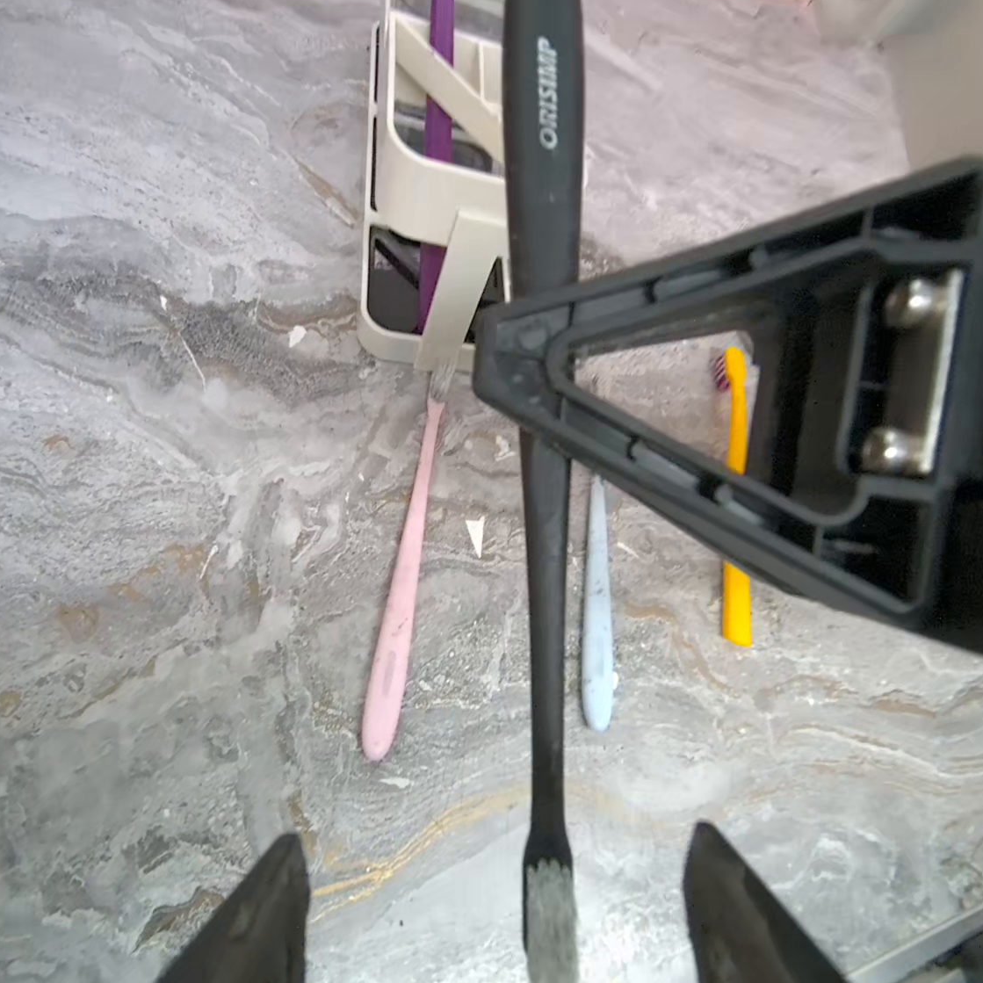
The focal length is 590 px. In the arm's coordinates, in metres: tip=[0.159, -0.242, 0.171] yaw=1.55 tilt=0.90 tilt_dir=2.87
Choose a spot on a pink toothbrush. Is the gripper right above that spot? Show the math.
Pink toothbrush: pixel (385, 690)
Where the gripper would land: (375, 809)
Error right in the image ≈ -0.001 m
Error up in the image ≈ 0.042 m
Image right, in the arm's axes = (cos(yaw), sin(yaw)) = (cos(1.55), sin(1.55)) = (0.021, 1.000)
Image up, in the arm's axes = (-sin(yaw), cos(yaw)) = (-1.000, 0.021)
Move = error right × image right + error up × image up = -0.001 × (0.021, 1.000) + 0.042 × (-1.000, 0.021) = (-0.042, 0.000) m
Goal = tip + move = (0.159, -0.242) + (-0.042, 0.000) = (0.117, -0.242) m
Distance to move = √((-0.042)² + 0.000²) = 0.042 m
Lined up (within 0.02 m)? 0.042 ≥ 0.02, so no
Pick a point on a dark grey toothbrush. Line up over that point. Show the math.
Dark grey toothbrush: pixel (543, 195)
Where the gripper would land: (375, 809)
Error right in the image ≈ -0.003 m
Error up in the image ≈ 0.095 m
Image right, in the arm's axes = (cos(yaw), sin(yaw)) = (cos(1.55), sin(1.55)) = (0.021, 1.000)
Image up, in the arm's axes = (-sin(yaw), cos(yaw)) = (-1.000, 0.021)
Move = error right × image right + error up × image up = -0.003 × (0.021, 1.000) + 0.095 × (-1.000, 0.021) = (-0.095, -0.001) m
Goal = tip + move = (0.159, -0.242) + (-0.095, -0.001) = (0.064, -0.243) m
Distance to move = √((-0.095)² + (-0.001)²) = 0.095 m
Lined up before moving (within 0.02 m)? 0.095 ≥ 0.02, so no
